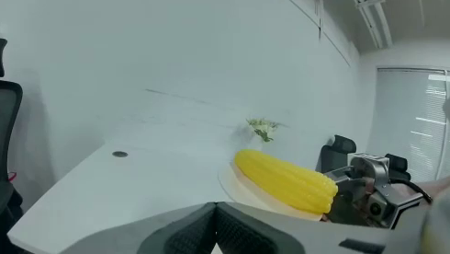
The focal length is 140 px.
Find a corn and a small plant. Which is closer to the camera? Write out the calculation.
Corn: pixel (299, 188), depth ≈ 14.6 cm
Small plant: pixel (263, 127), depth ≈ 78.2 cm
Compare the depths: 14.6 < 78.2
Closer to the camera: corn
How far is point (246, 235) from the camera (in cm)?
7.1
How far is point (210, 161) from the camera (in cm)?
79.2
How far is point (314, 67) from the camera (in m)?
1.074
